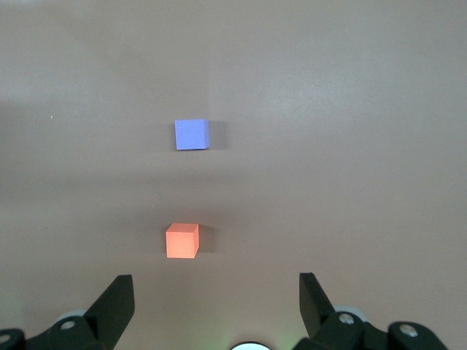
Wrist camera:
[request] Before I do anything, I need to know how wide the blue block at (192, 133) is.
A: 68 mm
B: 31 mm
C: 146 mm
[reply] A
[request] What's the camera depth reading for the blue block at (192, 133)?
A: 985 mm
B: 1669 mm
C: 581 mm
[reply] C
